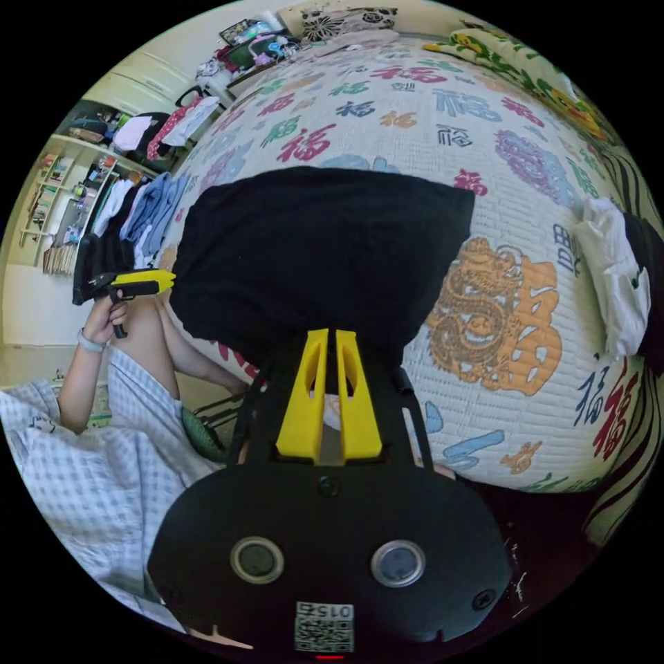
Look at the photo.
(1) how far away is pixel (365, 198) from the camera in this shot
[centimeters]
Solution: 18.3
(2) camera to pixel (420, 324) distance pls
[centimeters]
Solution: 18.1
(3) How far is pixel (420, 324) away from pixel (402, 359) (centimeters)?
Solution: 3.9
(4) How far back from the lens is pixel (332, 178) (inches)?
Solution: 7.9
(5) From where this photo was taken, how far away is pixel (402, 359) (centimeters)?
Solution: 18.6
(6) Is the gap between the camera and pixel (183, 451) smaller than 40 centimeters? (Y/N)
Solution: Y
